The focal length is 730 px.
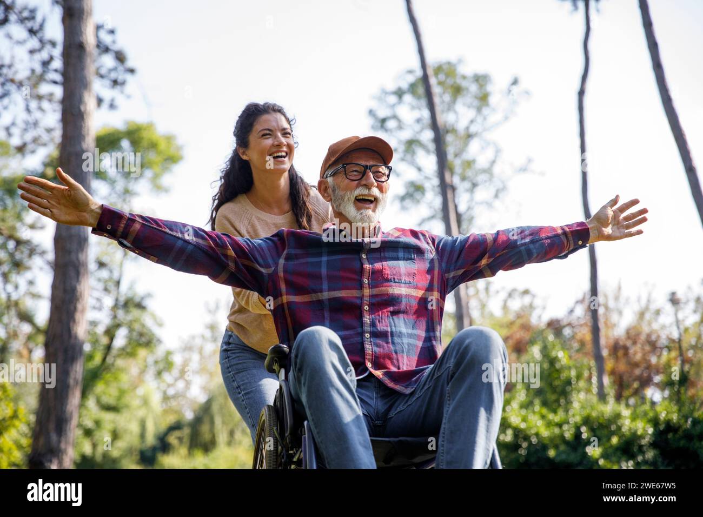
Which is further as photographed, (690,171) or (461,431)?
(690,171)

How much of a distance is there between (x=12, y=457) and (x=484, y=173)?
49.4 ft

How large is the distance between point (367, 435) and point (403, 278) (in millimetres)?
805

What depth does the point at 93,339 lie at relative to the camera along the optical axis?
1900 centimetres

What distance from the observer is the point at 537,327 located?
62.7ft

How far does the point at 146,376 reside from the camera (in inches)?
919

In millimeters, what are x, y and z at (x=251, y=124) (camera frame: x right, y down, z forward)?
(-531, -712, 3873)

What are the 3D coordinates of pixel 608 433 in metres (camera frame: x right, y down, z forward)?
(3.27, 2.23, 9.27)

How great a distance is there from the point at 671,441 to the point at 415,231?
7.12 m

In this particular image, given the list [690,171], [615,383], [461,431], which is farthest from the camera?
[615,383]

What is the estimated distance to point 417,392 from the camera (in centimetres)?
248

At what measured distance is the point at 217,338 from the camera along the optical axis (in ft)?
71.8

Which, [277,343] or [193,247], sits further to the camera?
[277,343]

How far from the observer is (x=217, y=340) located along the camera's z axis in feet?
72.4

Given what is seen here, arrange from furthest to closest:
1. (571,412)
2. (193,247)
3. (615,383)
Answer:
(615,383) > (571,412) > (193,247)

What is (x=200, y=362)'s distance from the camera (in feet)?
77.6

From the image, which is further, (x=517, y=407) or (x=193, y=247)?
(x=517, y=407)

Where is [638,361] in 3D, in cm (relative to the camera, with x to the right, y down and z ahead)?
(671, 241, 1703)

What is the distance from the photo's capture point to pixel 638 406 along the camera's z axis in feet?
32.4

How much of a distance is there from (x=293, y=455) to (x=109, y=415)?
741 inches

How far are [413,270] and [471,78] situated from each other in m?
18.7

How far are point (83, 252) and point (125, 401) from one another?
14.6m

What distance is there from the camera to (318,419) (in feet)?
7.15
